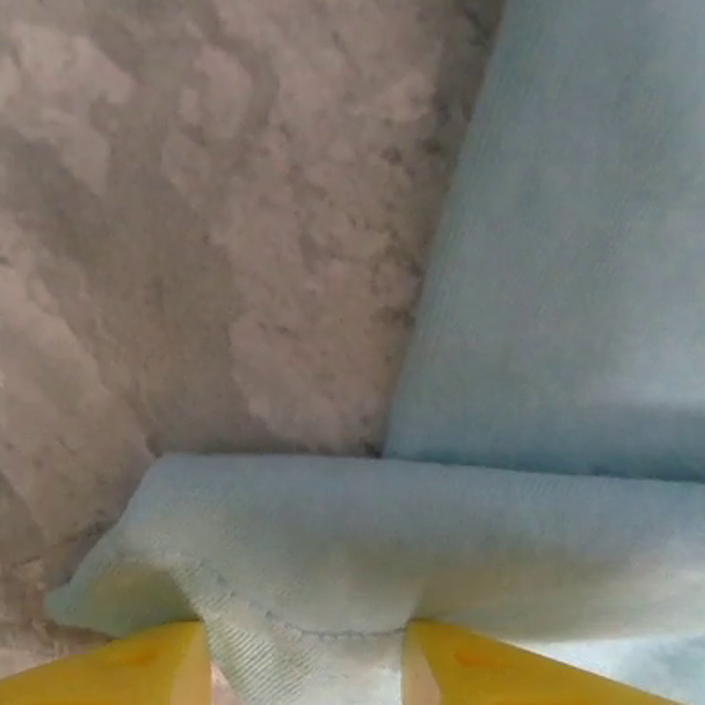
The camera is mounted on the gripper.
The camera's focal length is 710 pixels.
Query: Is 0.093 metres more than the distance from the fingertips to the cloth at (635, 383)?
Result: yes
